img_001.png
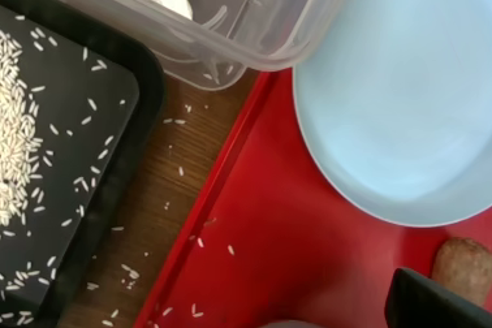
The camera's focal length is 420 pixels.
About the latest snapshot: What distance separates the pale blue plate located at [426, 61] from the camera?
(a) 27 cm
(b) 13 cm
(a)
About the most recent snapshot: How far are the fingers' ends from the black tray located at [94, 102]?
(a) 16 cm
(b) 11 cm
(a)
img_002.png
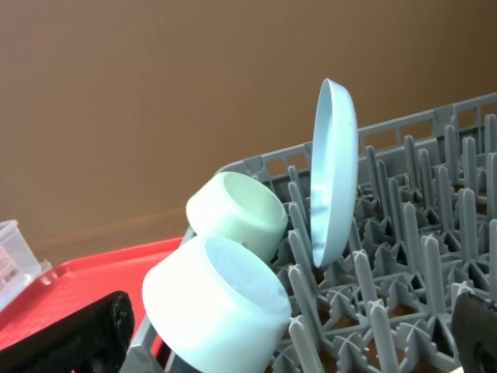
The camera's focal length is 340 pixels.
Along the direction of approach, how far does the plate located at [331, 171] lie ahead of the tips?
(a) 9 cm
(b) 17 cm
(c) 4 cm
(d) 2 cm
(b)
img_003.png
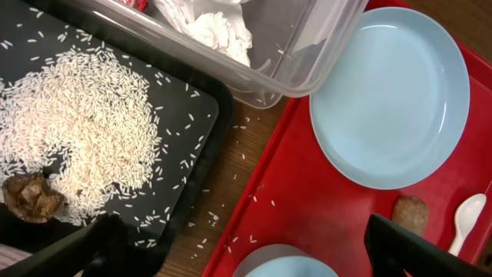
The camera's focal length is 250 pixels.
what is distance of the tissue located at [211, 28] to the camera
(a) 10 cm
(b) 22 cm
(b)
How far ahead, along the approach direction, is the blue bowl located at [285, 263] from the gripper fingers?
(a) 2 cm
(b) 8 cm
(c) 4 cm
(b)
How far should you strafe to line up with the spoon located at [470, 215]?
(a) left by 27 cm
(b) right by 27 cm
(b)
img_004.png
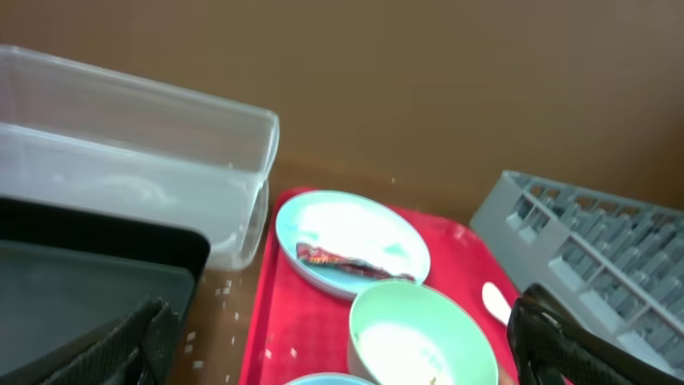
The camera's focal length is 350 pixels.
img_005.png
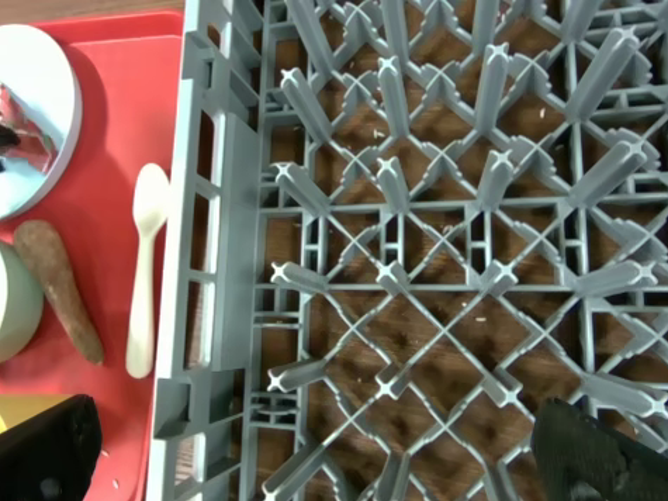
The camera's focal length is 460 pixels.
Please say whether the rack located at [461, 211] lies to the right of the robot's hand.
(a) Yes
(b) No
(a)
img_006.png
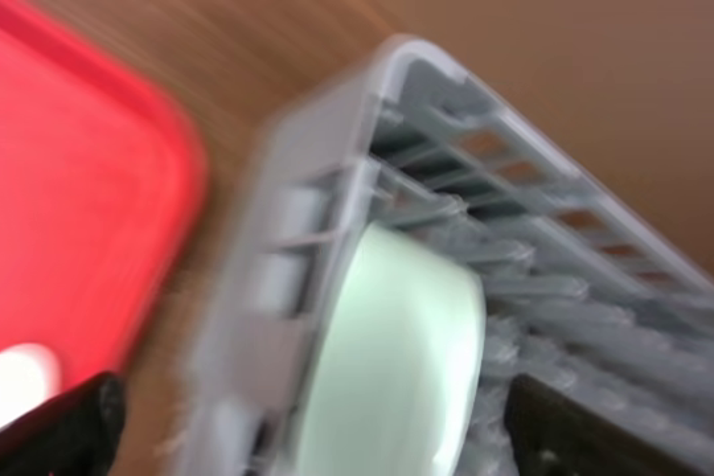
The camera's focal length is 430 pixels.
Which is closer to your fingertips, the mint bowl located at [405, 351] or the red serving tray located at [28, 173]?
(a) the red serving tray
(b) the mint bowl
(b)
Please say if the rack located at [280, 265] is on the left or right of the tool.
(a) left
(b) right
(a)
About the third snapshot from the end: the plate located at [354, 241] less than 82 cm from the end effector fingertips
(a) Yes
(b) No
(a)
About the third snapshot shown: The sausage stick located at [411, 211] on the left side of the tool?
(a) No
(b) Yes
(a)
